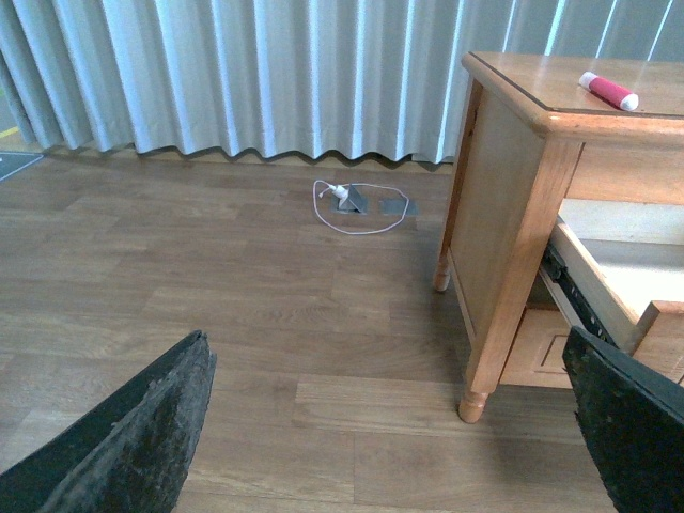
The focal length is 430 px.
The distance between the lens and point 263,219 is 1.29 meters.
The distance between the lens and point 297,344 is 0.85 meters.
The distance between the lens and point 324,146 is 1.65 meters.
The distance between the lens and point 295,202 is 1.38 meters.
The distance between the lens and point 383,182 is 1.55 meters.
The distance between the lens and point 444,375 is 0.80 meters.
